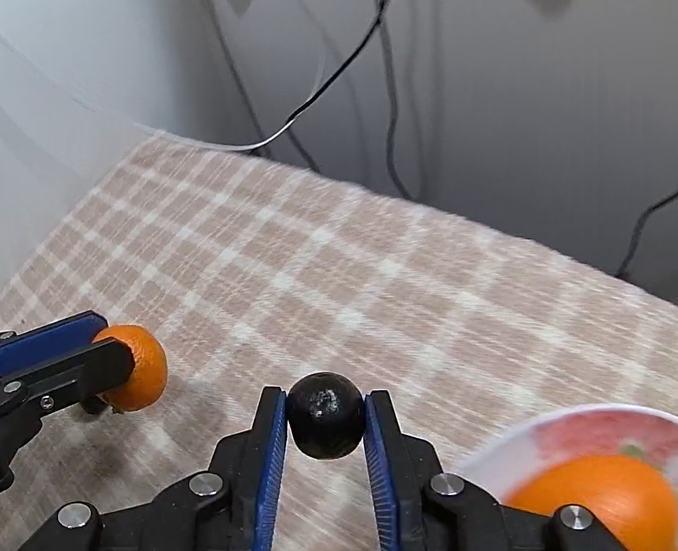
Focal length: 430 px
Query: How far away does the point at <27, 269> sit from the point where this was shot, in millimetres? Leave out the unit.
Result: 321
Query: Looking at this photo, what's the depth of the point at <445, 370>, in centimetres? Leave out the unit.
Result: 20.2
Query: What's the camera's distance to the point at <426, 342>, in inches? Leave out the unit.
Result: 8.4
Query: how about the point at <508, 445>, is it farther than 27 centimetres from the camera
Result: No.
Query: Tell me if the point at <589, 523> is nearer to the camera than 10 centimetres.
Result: Yes.
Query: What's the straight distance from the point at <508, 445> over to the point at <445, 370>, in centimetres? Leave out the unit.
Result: 6.2
